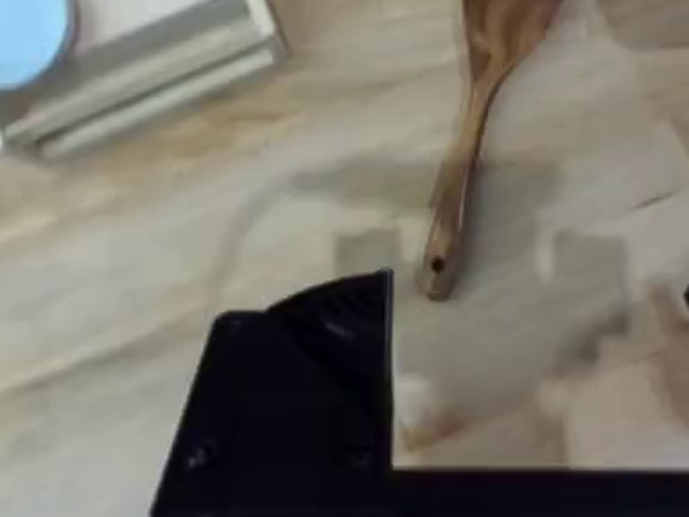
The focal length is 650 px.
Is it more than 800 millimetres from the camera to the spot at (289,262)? no
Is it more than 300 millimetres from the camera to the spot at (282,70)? yes
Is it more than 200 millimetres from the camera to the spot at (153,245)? yes
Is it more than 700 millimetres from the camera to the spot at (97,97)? no
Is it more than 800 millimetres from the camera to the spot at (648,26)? no
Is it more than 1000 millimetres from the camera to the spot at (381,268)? no
